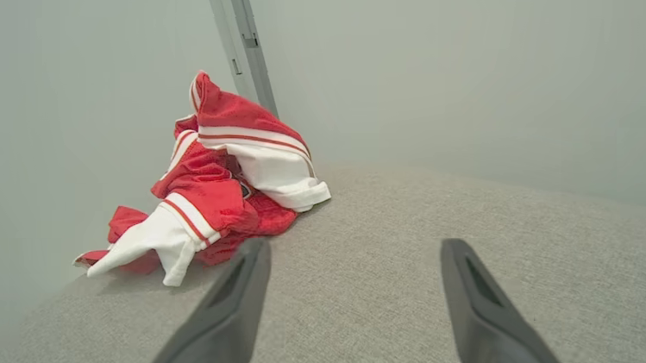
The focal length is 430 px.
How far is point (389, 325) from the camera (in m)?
0.28
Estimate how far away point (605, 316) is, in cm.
25.3
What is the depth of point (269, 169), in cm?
41.0
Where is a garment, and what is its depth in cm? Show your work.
Location: (219, 184)
Opposite edges: (166, 285), (275, 117)
Apparent span = sqrt((275 - 166)^2 + (285 - 117)^2) = 200 px
Physical span: about 19.2 cm
Depth = focal length * physical span / apparent span = 430 * 19.2 / 200 = 41.3 cm
